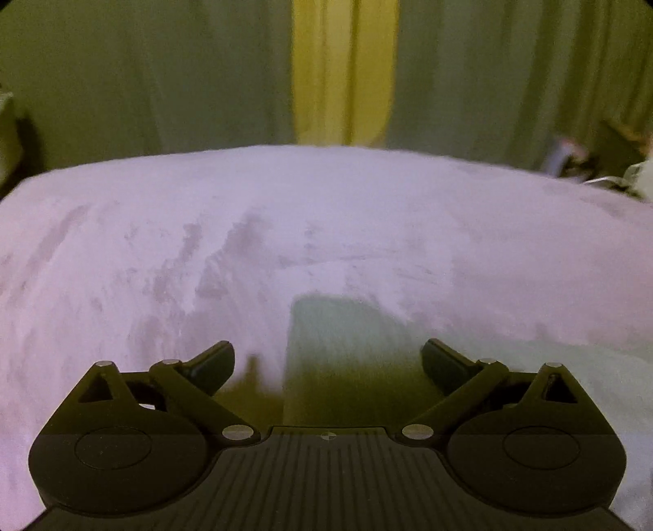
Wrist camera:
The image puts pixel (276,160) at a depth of 0.309 m.
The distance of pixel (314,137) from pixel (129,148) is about 0.700 m.
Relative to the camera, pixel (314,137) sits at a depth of 0.941 m.
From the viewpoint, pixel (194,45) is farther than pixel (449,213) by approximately 0.390 m.
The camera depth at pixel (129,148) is 0.895 m.
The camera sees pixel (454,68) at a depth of 0.742 m.
